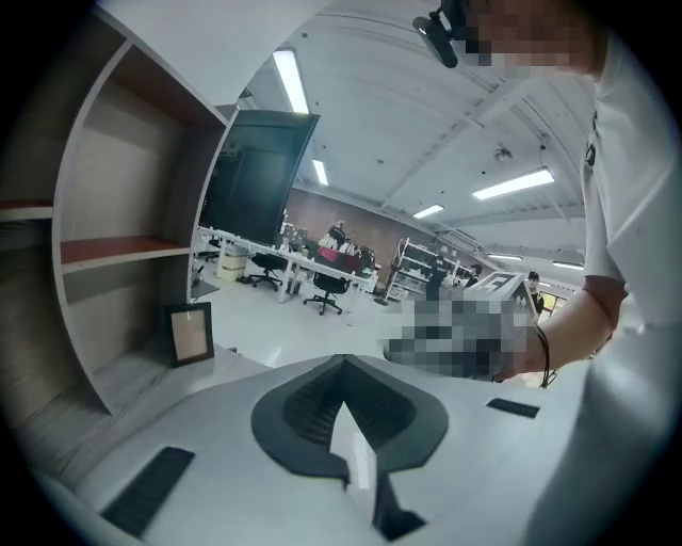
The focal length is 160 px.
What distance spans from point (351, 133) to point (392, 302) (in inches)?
171.84

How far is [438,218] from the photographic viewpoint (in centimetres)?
407.6

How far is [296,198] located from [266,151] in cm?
461.3

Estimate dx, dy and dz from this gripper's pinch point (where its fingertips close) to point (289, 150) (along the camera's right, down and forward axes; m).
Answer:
(-0.253, -0.644, 0.529)

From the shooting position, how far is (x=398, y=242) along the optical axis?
15.420 feet

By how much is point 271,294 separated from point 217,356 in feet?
7.758

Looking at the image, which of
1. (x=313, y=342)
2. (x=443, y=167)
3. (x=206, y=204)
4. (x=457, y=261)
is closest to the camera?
(x=206, y=204)

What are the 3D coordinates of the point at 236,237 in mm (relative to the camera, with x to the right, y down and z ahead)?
(-1624, -572, 2208)

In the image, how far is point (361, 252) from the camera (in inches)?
93.13

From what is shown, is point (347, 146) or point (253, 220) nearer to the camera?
point (253, 220)

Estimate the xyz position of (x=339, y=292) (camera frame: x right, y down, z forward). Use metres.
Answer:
(-0.017, 0.297, 2.504)

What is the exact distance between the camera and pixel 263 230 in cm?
71.0

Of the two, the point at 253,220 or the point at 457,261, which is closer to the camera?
the point at 253,220

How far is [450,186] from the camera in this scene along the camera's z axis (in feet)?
8.113

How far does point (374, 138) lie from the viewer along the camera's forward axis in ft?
6.669

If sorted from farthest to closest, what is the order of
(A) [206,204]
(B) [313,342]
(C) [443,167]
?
(C) [443,167], (B) [313,342], (A) [206,204]

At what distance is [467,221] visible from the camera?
329.2 centimetres

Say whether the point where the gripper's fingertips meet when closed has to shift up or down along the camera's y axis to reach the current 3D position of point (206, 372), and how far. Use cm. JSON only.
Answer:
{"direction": "down", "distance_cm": 18.4}

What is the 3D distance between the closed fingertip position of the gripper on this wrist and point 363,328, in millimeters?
2553

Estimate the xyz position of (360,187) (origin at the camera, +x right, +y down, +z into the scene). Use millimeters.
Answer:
(563, -2417, 4118)

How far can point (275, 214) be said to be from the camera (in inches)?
27.69

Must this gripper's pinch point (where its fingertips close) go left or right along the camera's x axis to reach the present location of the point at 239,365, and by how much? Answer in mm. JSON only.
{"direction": "left", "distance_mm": 277}

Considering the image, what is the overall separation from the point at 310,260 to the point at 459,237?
14.864ft

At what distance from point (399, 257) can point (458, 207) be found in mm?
2147

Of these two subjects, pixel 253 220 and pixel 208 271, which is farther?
pixel 208 271

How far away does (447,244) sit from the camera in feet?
14.248

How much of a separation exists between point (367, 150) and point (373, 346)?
3221mm
